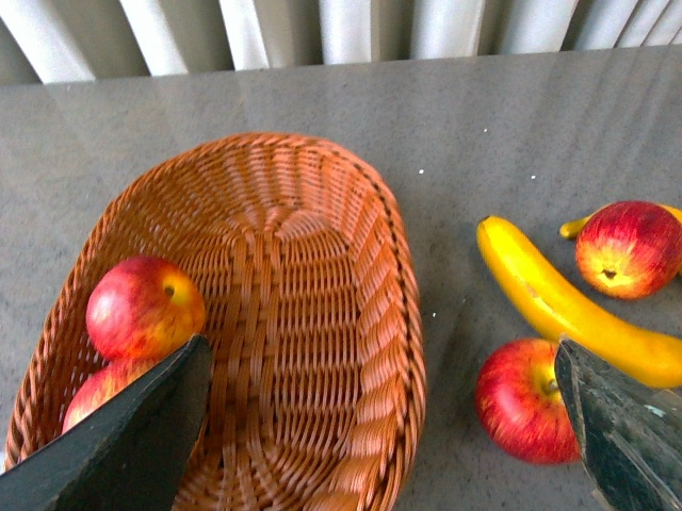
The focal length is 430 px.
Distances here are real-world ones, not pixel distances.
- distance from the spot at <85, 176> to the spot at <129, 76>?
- 9.7 inches
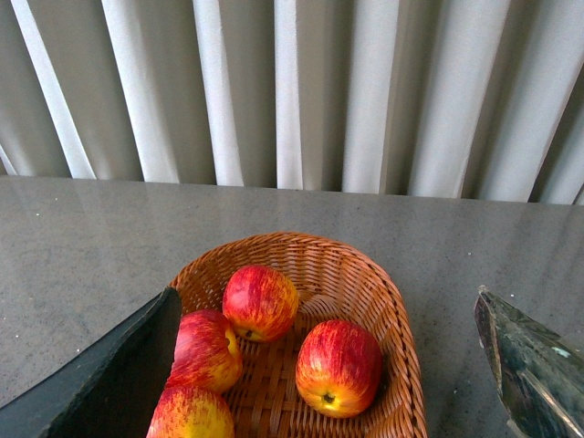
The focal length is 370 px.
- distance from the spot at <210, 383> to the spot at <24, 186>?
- 27.0 inches
